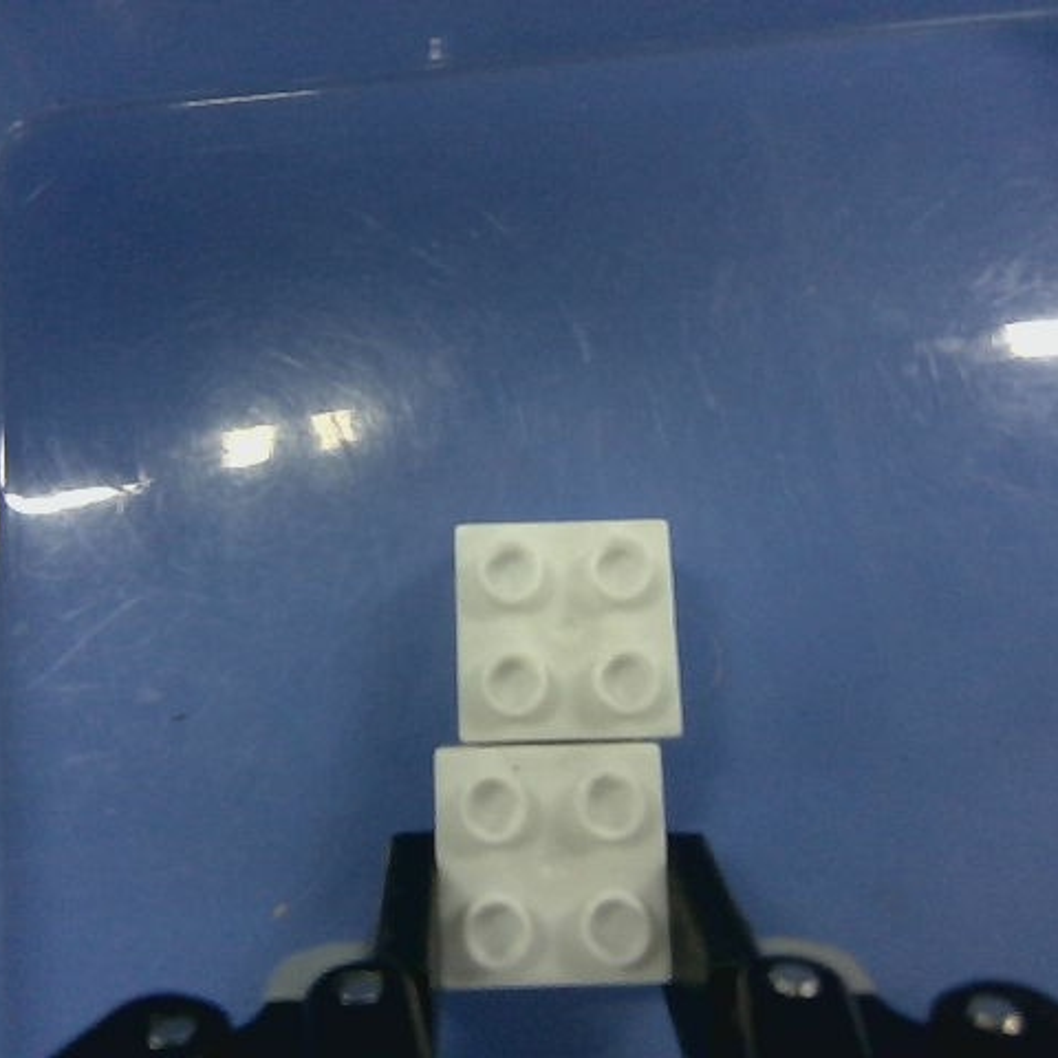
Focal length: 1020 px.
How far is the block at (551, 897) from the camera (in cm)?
13.3
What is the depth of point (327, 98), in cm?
19.3
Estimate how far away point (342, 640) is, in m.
0.17
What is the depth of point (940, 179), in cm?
18.8
